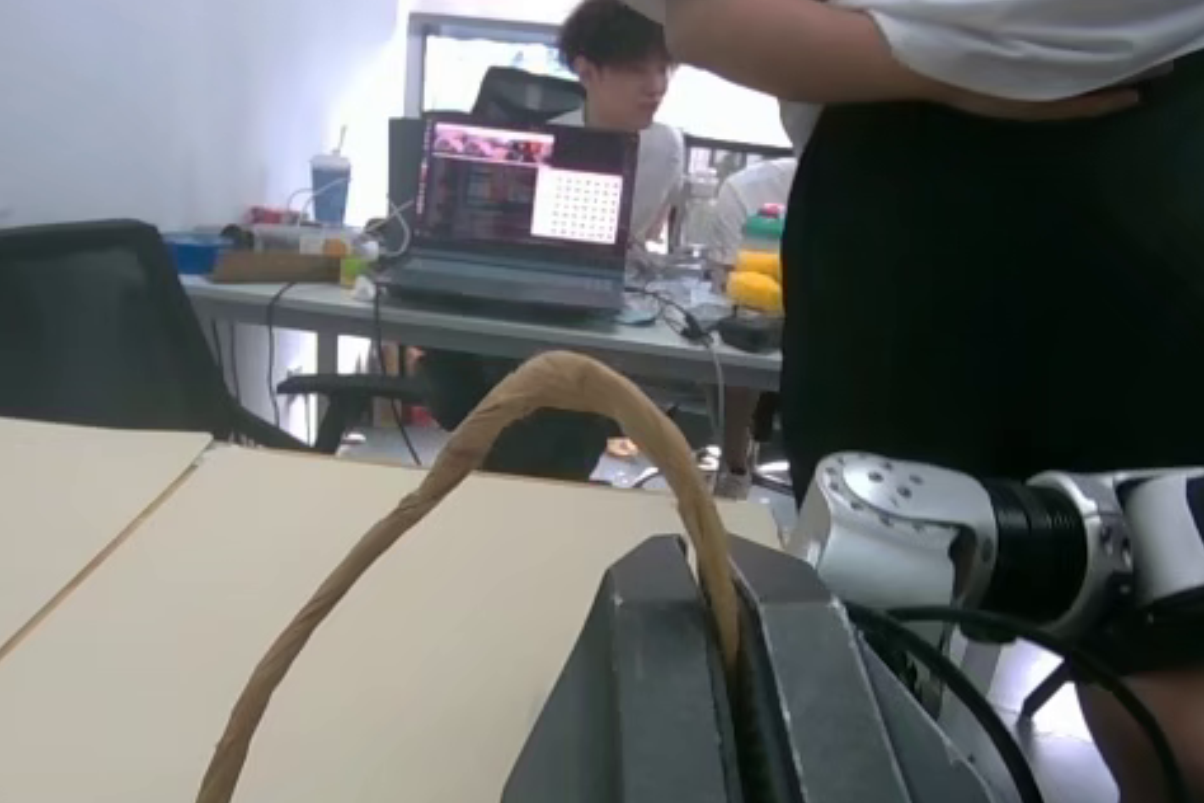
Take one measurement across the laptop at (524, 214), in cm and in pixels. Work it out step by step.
True span ≈ 26.9 cm
Endpoints: (417, 205), (629, 224)
Span in pixels = √((629 − 417)² + (224 − 205)²) = 213 px
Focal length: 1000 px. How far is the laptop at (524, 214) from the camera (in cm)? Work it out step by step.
Distance = focal length × true span ÷ span in pixels = 1000 × 26.9 ÷ 213 = 126.3 cm
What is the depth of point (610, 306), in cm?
119.4
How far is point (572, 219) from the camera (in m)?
1.242
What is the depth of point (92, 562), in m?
0.574
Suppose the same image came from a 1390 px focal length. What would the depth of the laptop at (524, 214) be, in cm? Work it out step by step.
Distance = focal length × true span ÷ span in pixels = 1390 × 26.9 ÷ 213 = 175.5 cm
